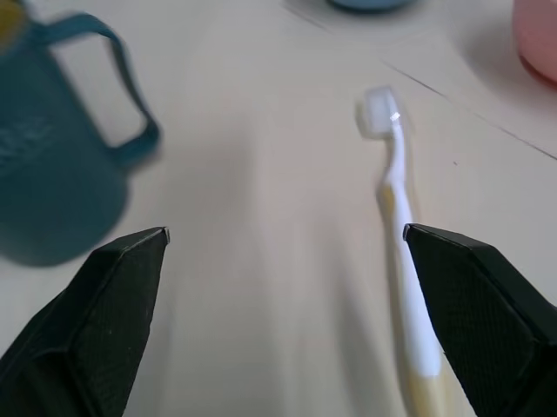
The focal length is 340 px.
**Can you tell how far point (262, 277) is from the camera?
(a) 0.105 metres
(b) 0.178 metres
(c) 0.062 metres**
b

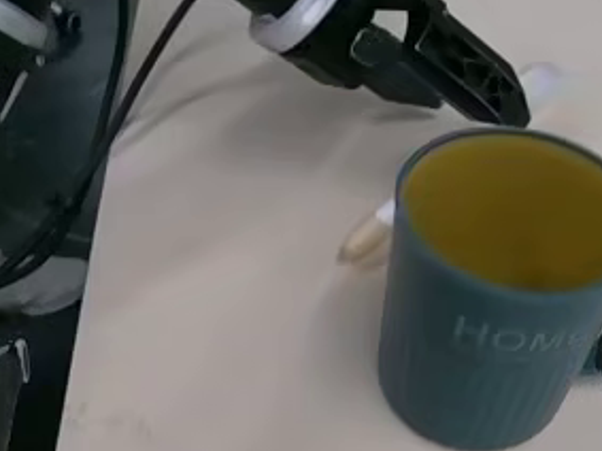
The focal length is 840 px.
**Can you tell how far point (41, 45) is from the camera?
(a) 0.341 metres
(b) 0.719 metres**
a

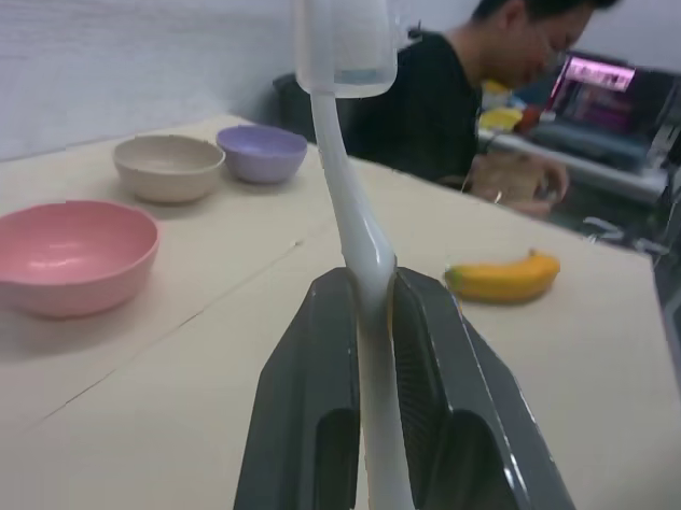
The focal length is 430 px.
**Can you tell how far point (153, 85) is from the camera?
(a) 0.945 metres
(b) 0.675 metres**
b

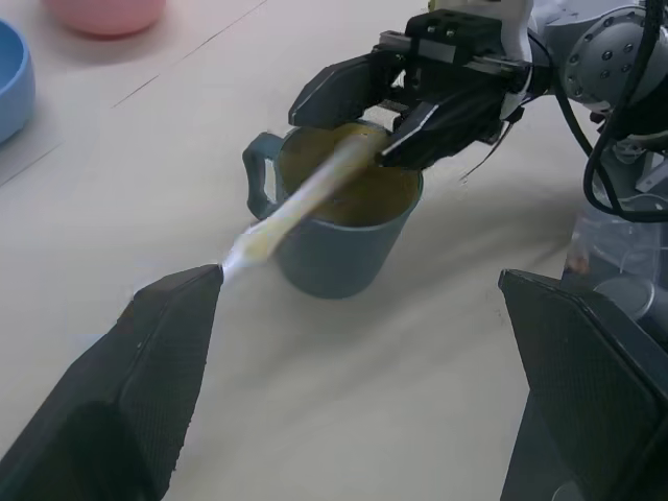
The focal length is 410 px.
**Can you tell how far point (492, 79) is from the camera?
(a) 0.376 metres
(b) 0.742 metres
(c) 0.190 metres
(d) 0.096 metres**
c

